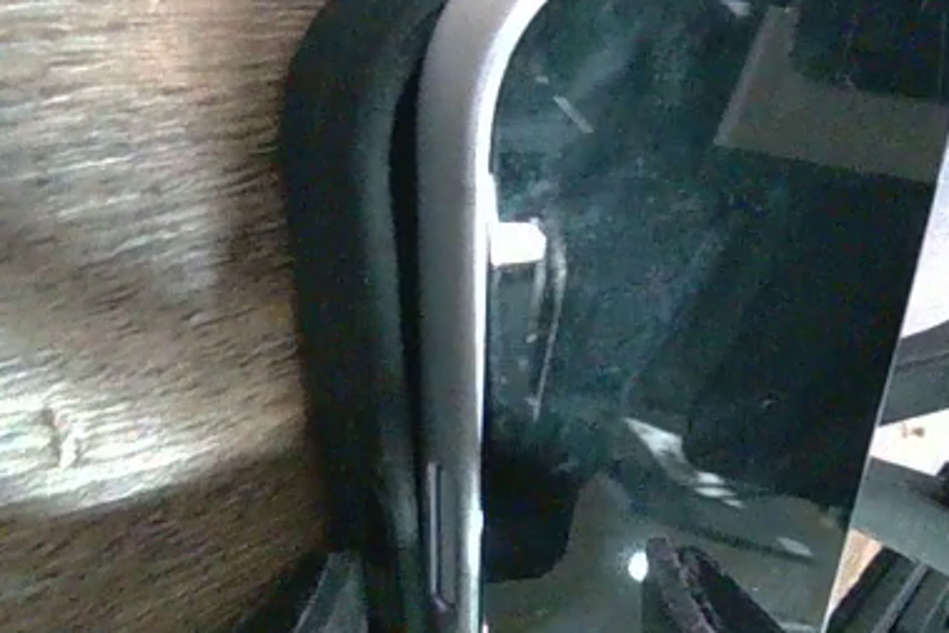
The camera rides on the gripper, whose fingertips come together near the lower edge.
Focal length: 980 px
<question>Robot, is the phone at (684, 111) under 0.034 metres from your finger tips? Write 1 for yes and 0 for no.</question>
<answer>0</answer>
